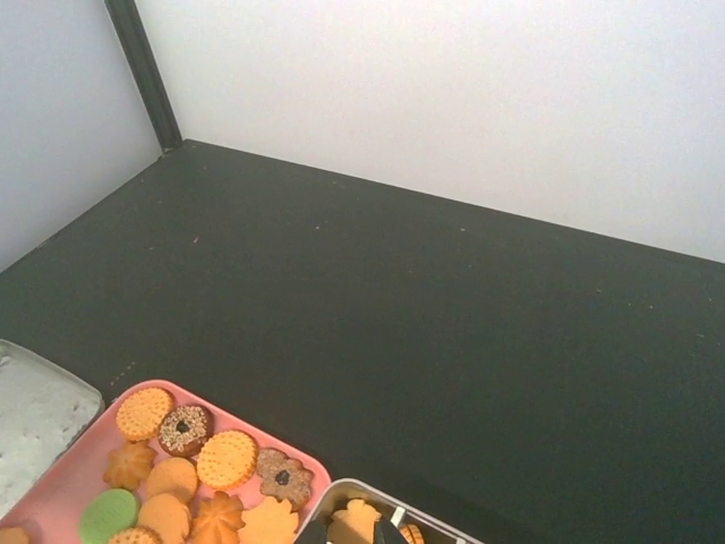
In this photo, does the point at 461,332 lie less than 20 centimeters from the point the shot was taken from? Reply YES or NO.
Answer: NO
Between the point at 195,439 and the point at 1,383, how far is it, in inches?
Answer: 8.8
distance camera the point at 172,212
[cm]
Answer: 63.6
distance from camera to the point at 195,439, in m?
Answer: 0.381
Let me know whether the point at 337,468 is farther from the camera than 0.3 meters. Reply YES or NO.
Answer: YES
